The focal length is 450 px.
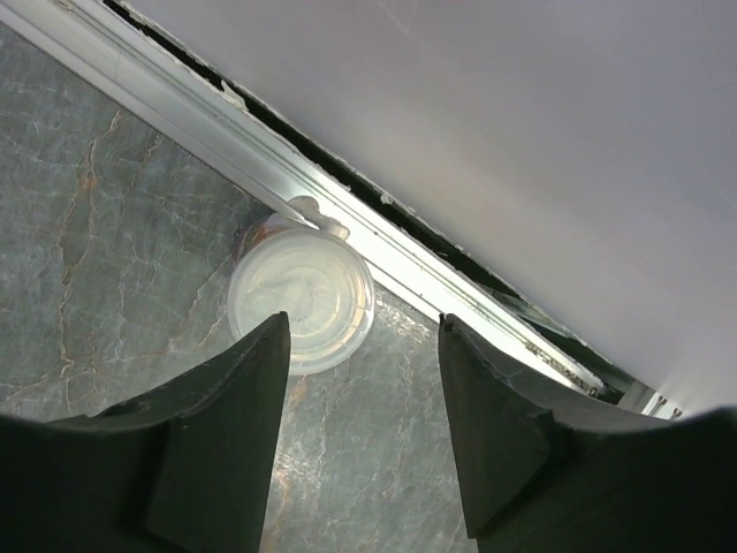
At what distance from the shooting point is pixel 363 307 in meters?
0.21

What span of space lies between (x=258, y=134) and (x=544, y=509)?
34.6cm

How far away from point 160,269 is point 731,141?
0.31 metres

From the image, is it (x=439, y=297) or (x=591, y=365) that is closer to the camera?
(x=439, y=297)

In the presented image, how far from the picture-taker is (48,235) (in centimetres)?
29.0

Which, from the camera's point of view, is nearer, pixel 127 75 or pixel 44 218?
pixel 44 218

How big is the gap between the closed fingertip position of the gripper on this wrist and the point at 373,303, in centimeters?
5.8

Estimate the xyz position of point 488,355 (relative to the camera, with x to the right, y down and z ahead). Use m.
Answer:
(0.028, 0.018, 0.106)

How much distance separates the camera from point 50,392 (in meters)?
0.31

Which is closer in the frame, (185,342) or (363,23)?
(363,23)

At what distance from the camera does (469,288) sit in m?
0.44

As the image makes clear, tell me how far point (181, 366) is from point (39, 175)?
0.511 feet

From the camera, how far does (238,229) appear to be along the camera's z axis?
32.3cm

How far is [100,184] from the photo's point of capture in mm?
293

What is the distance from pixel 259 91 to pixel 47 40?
133 mm

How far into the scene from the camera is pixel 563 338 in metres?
0.49

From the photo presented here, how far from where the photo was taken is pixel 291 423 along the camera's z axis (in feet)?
1.19

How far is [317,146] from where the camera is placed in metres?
0.38

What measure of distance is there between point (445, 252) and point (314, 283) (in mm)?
255

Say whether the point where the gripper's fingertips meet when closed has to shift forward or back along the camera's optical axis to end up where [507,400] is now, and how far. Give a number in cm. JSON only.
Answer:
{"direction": "back", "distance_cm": 6.9}

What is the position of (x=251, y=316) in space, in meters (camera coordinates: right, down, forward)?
(-0.051, 0.017, 0.195)

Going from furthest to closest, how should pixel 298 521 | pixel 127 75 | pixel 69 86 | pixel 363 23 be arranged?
pixel 298 521 > pixel 127 75 > pixel 69 86 > pixel 363 23

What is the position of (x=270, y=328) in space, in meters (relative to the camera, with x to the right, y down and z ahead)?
(-0.028, 0.014, 0.126)

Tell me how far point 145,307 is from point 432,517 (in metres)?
0.32

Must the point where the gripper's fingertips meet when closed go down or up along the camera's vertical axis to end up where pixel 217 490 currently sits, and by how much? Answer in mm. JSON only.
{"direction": "down", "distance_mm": 20}

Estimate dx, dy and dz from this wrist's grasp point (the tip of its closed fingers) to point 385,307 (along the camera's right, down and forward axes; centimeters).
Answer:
(1.5, 0.7, 21.6)

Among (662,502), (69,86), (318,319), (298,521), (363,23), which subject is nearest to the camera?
(662,502)
